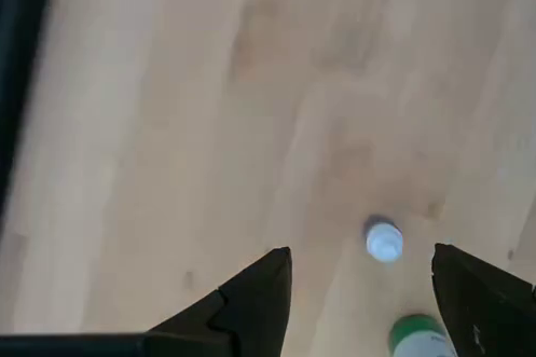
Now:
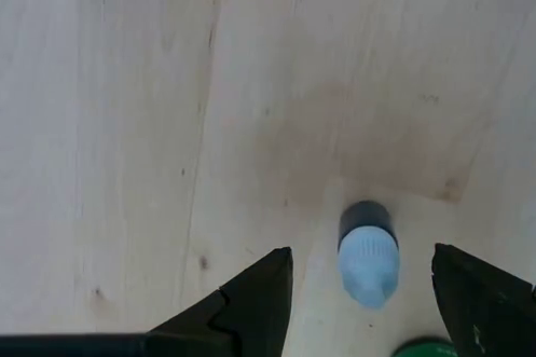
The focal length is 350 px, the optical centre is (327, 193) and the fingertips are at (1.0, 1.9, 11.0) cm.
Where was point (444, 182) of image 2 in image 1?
[428, 205]
